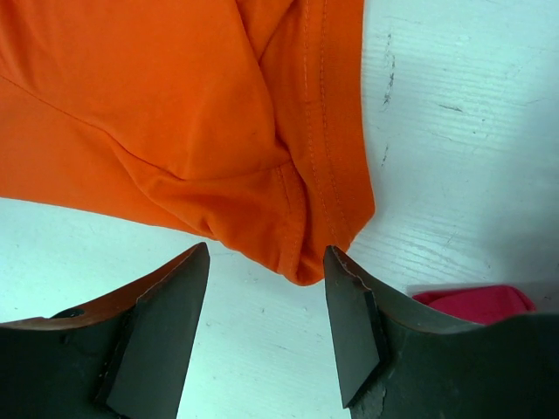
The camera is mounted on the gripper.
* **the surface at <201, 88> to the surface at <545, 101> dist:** 16.9 centimeters.
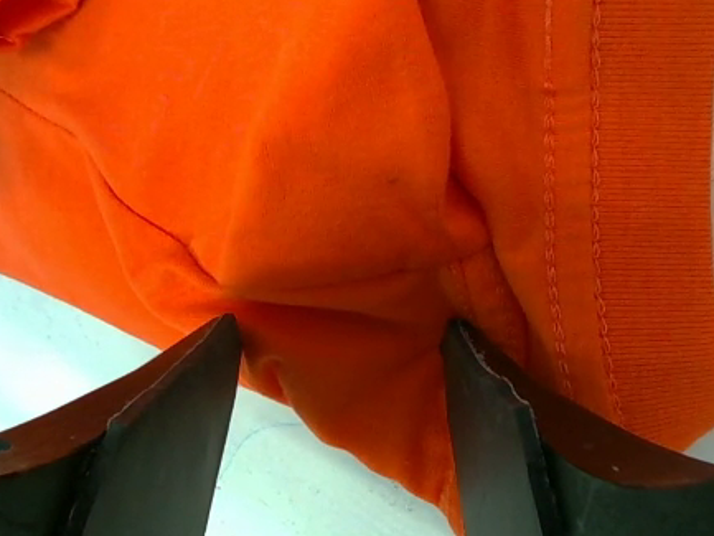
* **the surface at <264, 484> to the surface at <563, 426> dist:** 13.9 centimeters.
